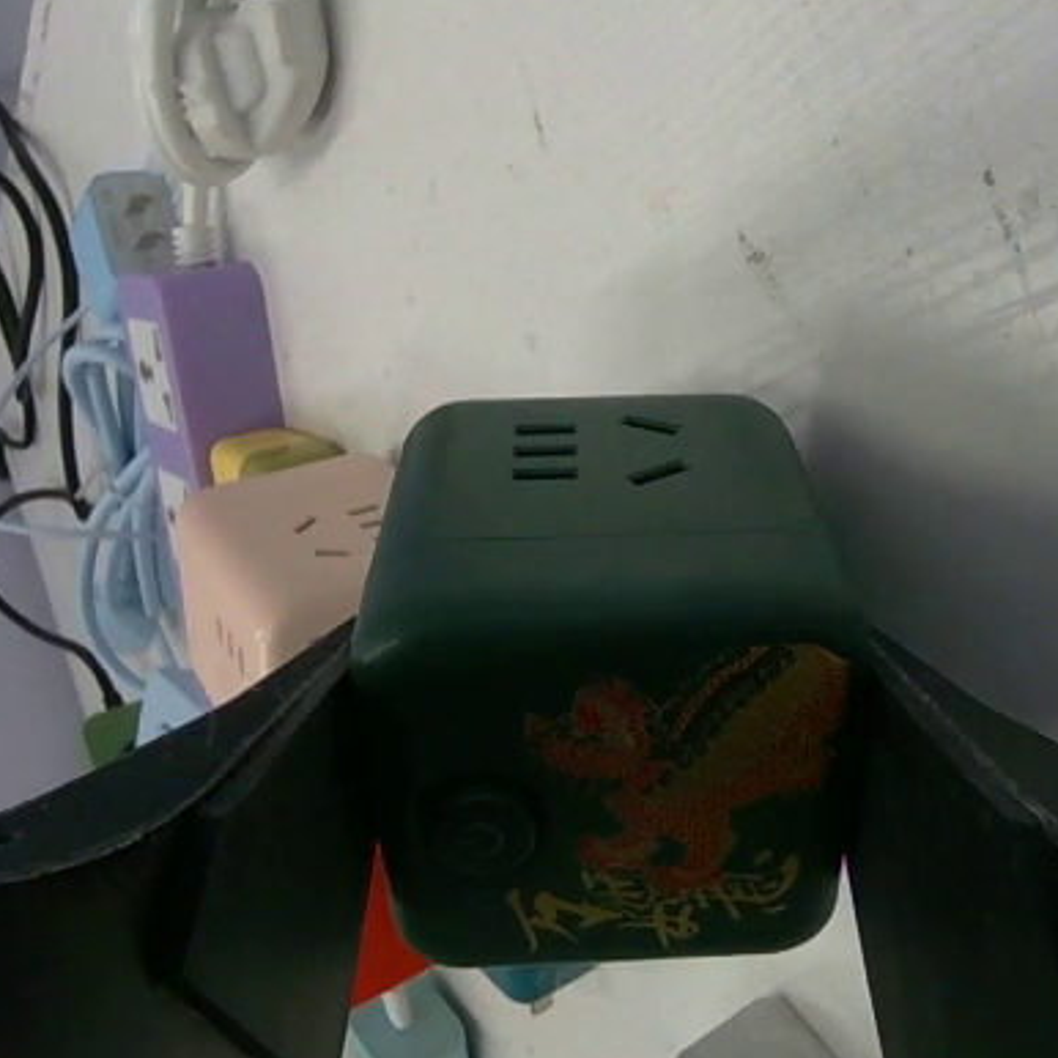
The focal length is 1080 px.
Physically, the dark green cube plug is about 74 mm in length.
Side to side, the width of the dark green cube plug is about 51 mm.
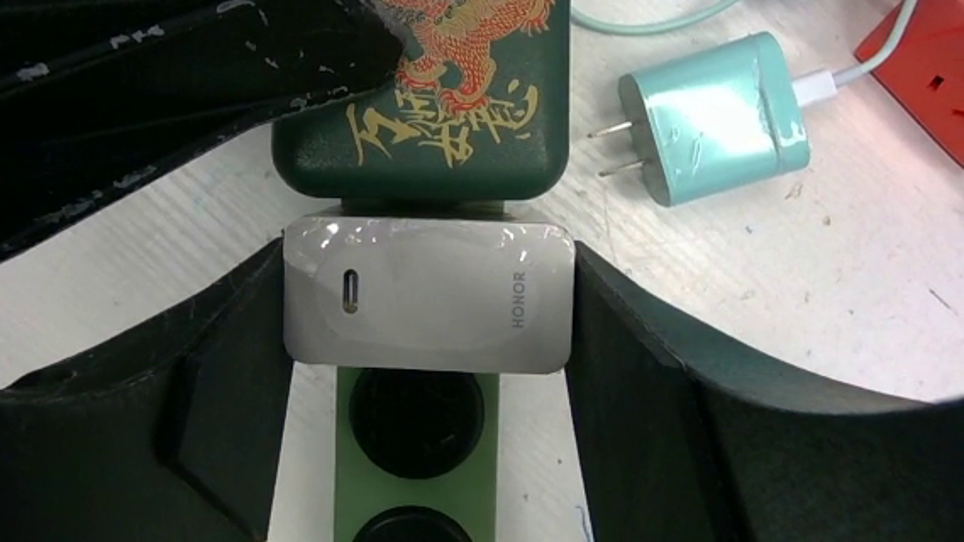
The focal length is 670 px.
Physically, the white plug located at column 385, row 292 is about 54 mm in length.
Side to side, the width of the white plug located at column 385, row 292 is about 28 mm.
